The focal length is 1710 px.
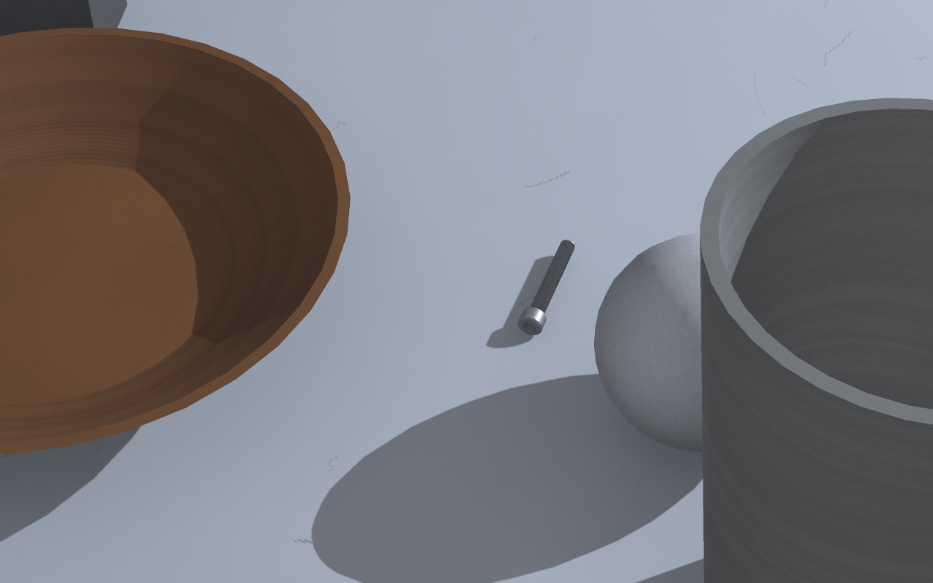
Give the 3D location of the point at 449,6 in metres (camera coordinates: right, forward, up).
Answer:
(-0.005, 0.512, 0.085)

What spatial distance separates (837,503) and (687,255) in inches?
4.03

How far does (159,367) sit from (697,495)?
0.13 meters

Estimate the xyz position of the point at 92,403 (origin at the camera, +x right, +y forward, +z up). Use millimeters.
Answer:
(-86, 392, -26)

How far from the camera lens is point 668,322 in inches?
14.19

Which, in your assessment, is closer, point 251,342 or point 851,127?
point 851,127

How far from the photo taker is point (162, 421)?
0.40 metres

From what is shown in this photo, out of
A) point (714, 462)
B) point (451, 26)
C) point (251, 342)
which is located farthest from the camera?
point (451, 26)

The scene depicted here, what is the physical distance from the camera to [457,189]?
45.5 cm

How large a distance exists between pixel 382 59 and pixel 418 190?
2.28 inches

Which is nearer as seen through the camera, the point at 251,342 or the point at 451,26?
the point at 251,342

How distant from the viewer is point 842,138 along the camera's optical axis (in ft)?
1.00

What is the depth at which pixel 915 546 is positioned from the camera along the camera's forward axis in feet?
0.91

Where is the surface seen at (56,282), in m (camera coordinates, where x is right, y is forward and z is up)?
(-0.102, 0.425, 0.002)

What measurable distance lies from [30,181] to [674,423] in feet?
0.62

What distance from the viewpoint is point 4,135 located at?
45.6 cm

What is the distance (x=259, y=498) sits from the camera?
38.2 centimetres

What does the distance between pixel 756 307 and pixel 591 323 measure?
10.3cm

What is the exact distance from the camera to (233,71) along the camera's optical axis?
0.45 m

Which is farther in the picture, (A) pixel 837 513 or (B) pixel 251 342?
(B) pixel 251 342

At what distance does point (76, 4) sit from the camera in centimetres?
47.8

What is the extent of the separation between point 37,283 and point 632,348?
0.15 meters

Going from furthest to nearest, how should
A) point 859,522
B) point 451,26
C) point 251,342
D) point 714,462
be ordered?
1. point 451,26
2. point 251,342
3. point 714,462
4. point 859,522
